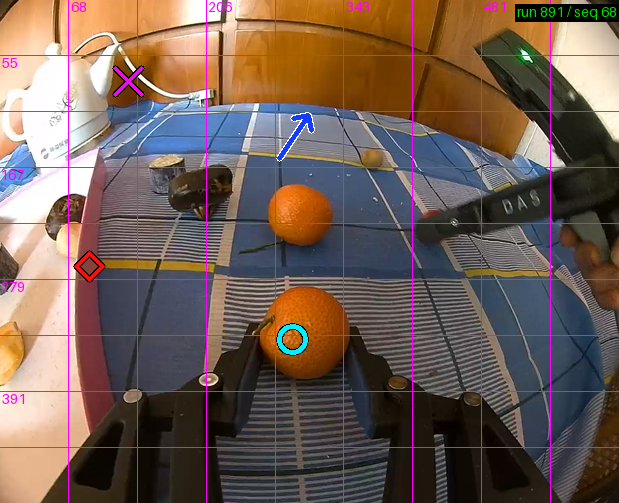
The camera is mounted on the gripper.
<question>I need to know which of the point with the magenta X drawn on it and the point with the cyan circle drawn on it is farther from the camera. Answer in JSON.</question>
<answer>{"estimate": "point with the magenta X drawn on it"}</answer>
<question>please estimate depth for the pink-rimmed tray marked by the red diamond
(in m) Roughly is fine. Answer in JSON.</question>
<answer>{"estimate_m": 0.11}</answer>
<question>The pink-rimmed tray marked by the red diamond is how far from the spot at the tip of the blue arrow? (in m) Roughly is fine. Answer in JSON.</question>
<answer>{"estimate_m": 0.36}</answer>
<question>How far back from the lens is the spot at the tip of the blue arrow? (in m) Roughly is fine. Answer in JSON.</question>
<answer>{"estimate_m": 0.37}</answer>
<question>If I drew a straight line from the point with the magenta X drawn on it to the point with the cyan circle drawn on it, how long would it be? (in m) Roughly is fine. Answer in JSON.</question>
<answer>{"estimate_m": 0.55}</answer>
